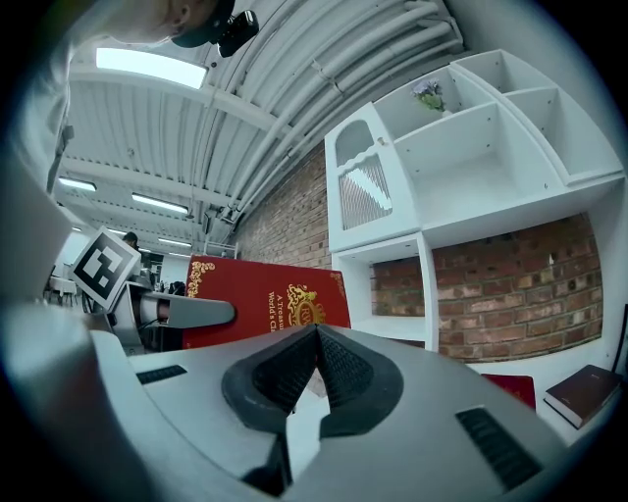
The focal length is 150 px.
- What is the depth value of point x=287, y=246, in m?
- 1.401 m
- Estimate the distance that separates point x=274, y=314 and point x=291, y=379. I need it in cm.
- 12.5 cm
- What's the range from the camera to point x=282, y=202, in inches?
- 67.0 in
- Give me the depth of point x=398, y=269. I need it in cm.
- 60.7 cm
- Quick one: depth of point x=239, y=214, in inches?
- 102.8 in
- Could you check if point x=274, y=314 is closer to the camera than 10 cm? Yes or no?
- No
